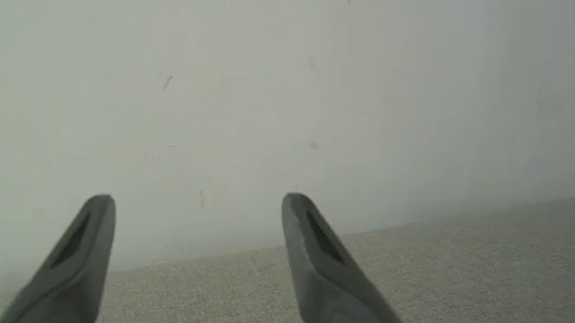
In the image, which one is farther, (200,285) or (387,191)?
(387,191)

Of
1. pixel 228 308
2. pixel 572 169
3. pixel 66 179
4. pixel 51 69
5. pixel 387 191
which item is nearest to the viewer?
pixel 228 308

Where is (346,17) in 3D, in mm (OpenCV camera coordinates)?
(57, -142, 431)

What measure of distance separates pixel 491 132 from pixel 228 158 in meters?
0.33

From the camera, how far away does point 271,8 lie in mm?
397

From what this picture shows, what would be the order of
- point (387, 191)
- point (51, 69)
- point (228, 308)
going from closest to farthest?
point (228, 308), point (51, 69), point (387, 191)

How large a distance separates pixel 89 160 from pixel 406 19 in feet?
1.15

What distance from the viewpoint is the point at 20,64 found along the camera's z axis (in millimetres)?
329

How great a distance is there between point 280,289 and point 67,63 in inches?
10.16

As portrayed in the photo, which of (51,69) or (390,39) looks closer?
(51,69)

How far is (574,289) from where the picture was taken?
0.30 meters

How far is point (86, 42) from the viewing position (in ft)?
1.13

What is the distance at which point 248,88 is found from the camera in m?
0.42

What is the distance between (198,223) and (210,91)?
15.1 cm

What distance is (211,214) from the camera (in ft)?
1.53

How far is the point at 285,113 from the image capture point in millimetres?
448

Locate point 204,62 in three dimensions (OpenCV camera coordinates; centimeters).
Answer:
(-7.8, -9.4, 39.2)

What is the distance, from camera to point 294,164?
1.576 ft

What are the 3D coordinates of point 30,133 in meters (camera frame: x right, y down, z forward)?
(-0.233, -0.025, 0.356)

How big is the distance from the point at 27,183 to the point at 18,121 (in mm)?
64

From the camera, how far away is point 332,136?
18.99 inches

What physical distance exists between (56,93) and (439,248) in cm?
34.1

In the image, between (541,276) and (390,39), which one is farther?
(390,39)
